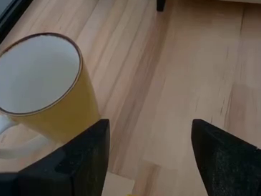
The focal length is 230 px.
the cream-yellow mug located at 36,89 distance from fingertips:
14 centimeters
